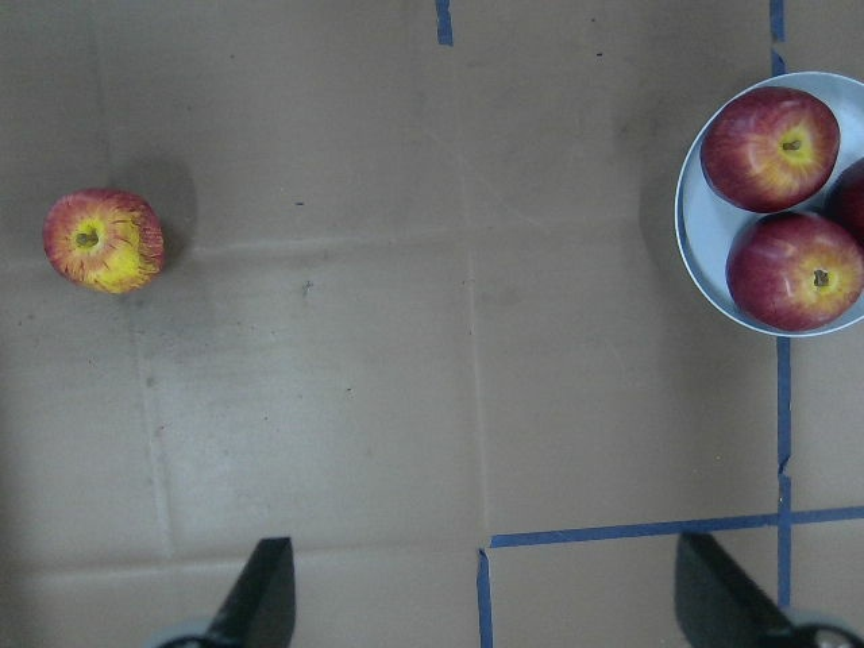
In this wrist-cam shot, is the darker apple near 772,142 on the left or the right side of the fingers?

Right.

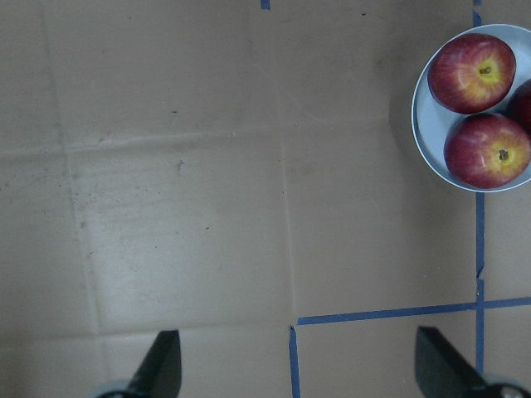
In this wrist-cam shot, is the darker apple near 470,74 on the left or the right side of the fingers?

Right.

